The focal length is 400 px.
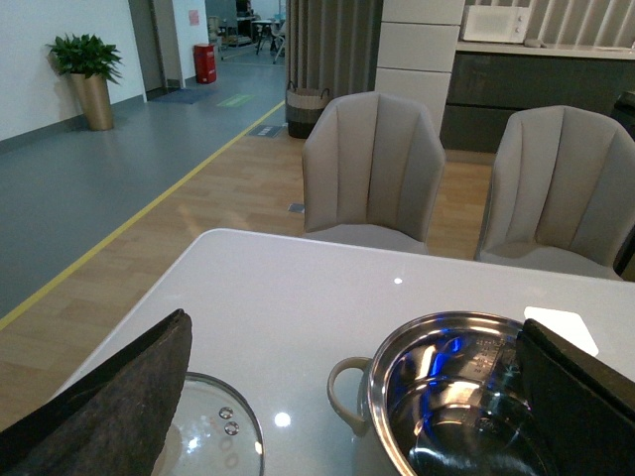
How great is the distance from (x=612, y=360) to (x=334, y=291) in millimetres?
435

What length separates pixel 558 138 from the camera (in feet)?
4.240

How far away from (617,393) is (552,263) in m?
1.463

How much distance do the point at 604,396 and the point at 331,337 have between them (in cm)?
54.7

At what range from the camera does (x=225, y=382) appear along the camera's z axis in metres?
0.529

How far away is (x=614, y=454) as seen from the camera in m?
0.072

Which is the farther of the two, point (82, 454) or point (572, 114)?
point (572, 114)

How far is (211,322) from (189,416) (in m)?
0.175

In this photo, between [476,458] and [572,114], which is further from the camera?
[572,114]

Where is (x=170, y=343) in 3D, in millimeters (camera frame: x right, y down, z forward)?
(-32, 22, 86)

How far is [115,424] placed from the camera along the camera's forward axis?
0.069 m

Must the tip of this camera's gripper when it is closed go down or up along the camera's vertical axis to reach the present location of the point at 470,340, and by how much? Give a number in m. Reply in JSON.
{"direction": "down", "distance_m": 0.082}

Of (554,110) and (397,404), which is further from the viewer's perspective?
(554,110)

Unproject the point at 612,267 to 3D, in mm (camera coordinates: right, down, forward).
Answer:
(999, 78, 1325)

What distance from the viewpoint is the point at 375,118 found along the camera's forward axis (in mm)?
1389

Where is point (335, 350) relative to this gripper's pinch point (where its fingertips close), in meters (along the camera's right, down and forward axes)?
(0.019, 0.135, 0.483)

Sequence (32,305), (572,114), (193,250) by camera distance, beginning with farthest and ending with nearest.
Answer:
1. (32,305)
2. (572,114)
3. (193,250)

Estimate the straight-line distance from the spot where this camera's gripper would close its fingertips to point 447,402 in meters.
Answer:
0.389

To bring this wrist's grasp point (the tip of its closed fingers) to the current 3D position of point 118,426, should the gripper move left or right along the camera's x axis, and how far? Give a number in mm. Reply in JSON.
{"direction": "left", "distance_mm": 44}

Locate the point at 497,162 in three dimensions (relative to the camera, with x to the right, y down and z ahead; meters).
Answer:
(0.582, -0.264, 1.269)

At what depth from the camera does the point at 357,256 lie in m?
0.799

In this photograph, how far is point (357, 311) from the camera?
661 millimetres

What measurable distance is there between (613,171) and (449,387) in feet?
3.886

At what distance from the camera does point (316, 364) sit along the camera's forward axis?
558 mm

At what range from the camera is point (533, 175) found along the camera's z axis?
1.306 meters

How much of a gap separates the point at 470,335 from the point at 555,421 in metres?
0.361

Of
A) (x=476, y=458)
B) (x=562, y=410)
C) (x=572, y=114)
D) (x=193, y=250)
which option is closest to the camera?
(x=562, y=410)
